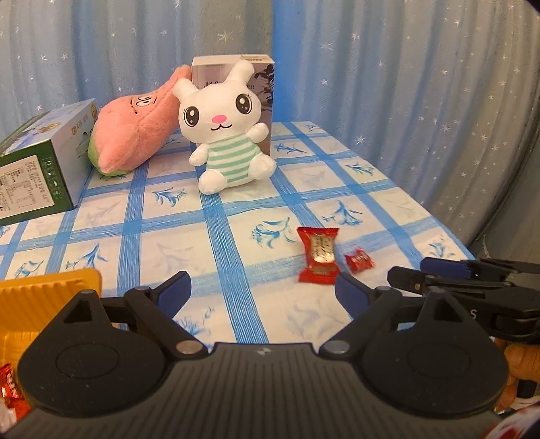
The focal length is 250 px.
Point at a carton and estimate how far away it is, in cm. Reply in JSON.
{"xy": [212, 69], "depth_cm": 34.7}
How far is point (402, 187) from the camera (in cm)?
84.9
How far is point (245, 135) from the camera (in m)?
0.349
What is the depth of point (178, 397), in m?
0.041
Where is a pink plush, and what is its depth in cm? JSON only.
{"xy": [132, 127], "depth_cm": 35.7}
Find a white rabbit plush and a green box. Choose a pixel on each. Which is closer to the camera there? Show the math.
White rabbit plush: at (218, 116), depth ≈ 32.3 cm
Green box: at (59, 171), depth ≈ 28.5 cm
Depths: 28.5 < 32.3
Answer: green box
